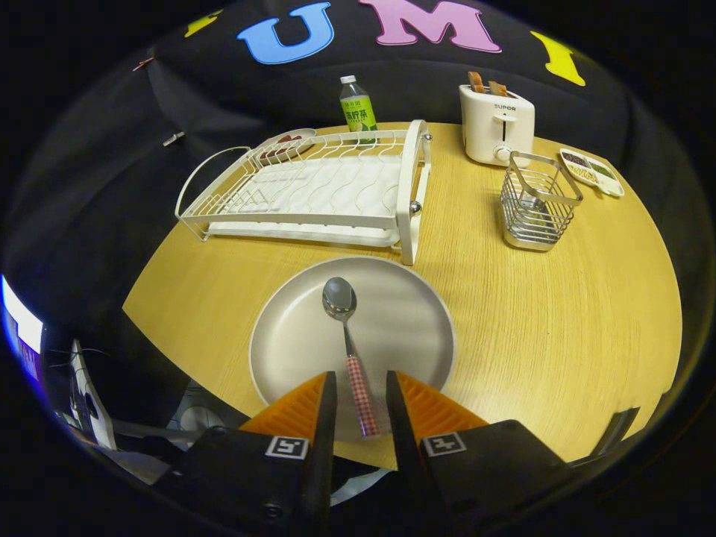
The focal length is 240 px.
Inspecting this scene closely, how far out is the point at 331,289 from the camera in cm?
24.0

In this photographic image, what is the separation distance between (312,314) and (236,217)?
0.601 feet

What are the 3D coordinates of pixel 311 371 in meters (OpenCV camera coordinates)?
(-0.044, 0.110, 0.208)

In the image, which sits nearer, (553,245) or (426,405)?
(426,405)

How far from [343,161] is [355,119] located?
10.7cm

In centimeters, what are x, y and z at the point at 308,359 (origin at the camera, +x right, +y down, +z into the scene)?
(-4.8, 9.9, 21.6)

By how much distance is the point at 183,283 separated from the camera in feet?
1.17

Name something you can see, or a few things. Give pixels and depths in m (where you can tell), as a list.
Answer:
- white dish rack (326, 190): 0.389 m
- white toaster (497, 123): 0.268 m
- green-labelled bottle (358, 109): 0.375 m
- wooden table (549, 321): 0.180 m
- small rectangular dish (591, 172)
- wire basket (538, 201)

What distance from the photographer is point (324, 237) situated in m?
0.29

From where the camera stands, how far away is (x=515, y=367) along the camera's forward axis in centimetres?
16.5

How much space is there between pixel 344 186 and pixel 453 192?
0.17 metres

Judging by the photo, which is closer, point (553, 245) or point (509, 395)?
point (509, 395)

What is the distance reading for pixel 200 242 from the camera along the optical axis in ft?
1.38

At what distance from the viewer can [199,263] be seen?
0.38 metres

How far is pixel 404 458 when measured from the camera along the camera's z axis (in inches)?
2.37

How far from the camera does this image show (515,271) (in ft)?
0.74

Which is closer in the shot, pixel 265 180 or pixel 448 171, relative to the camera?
pixel 448 171

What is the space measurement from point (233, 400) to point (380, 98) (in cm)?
82.7
